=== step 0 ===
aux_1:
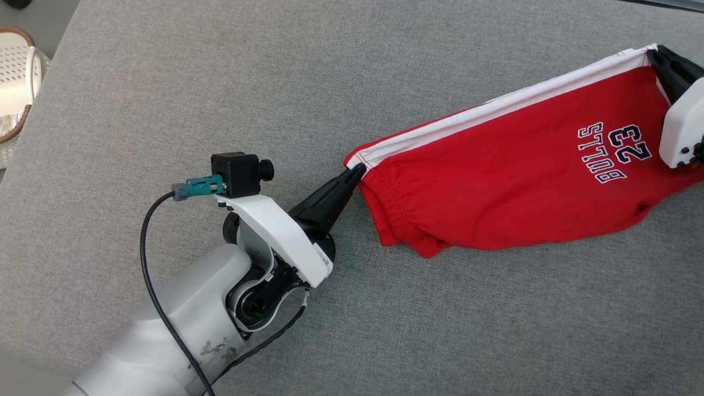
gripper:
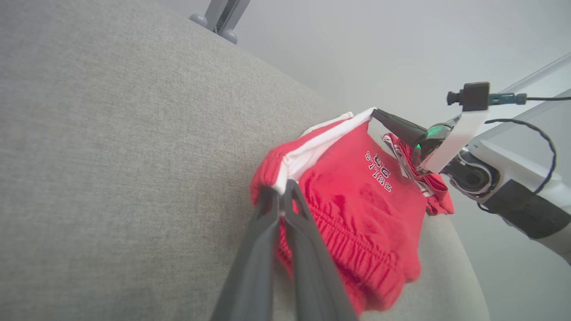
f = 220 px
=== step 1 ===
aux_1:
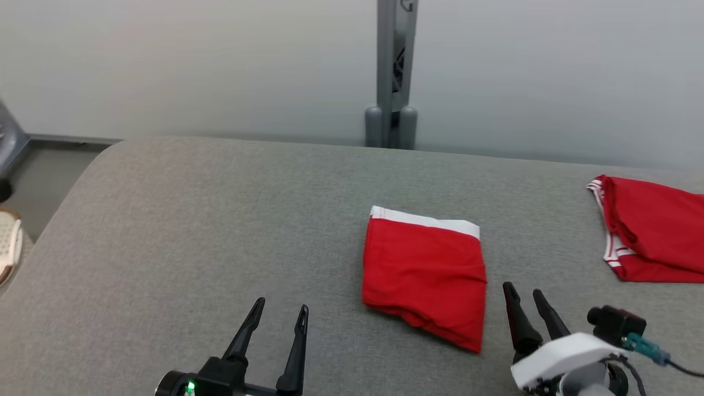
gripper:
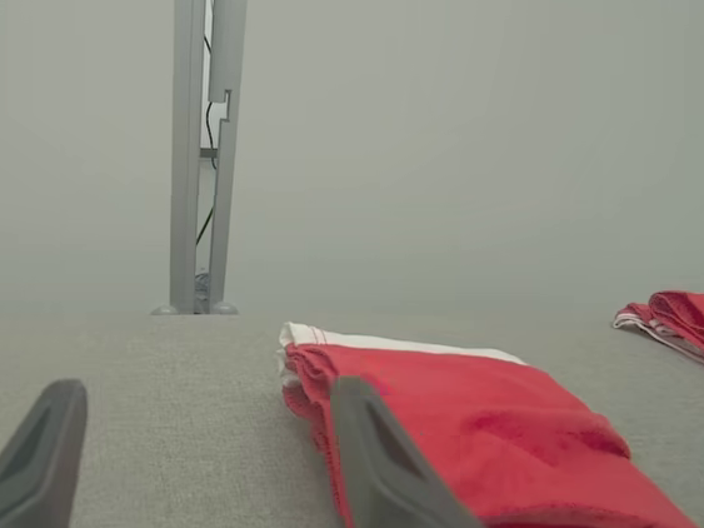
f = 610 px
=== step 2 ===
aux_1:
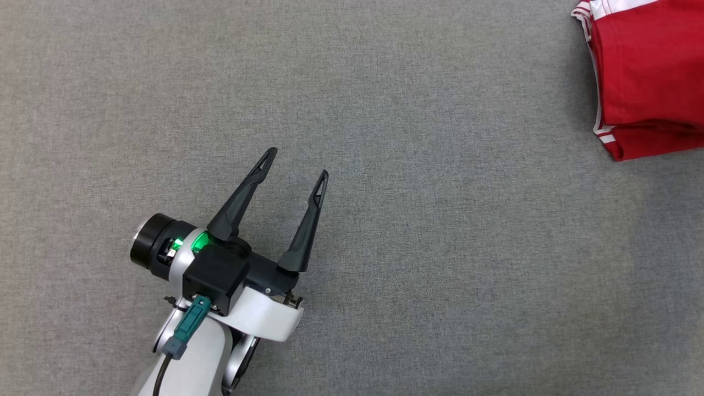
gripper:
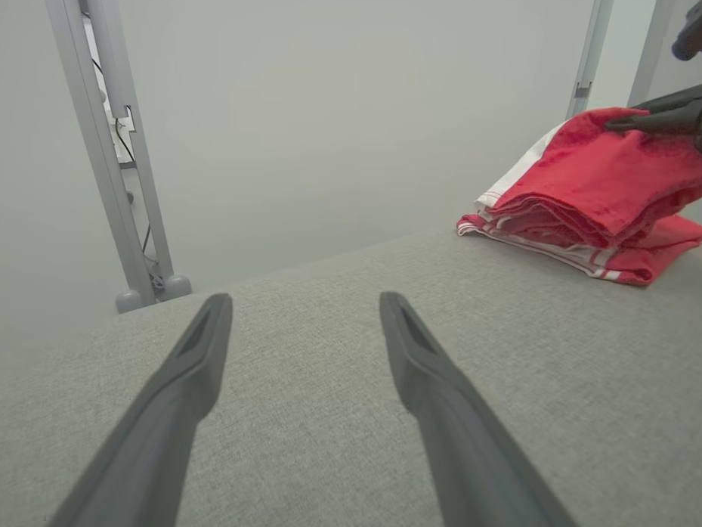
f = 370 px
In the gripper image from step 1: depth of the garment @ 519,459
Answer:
approx. 23.5 cm
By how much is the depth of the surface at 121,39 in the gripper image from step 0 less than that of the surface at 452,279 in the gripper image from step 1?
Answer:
73.3 cm
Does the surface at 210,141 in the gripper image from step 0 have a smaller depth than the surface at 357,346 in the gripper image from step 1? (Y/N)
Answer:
Y
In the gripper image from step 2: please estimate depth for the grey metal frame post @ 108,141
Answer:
approx. 46.1 cm
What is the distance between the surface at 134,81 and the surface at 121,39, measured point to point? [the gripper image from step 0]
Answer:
approx. 4.1 cm
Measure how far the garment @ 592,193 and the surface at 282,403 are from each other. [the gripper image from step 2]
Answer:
approx. 29.8 cm
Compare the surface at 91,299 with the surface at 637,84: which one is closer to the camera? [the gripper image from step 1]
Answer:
the surface at 91,299
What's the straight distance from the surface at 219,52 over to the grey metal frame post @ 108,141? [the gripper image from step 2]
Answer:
approx. 19.4 cm
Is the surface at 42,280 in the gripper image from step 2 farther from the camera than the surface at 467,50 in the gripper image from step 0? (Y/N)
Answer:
N
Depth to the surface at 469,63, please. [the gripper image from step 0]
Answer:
approx. 71.5 cm
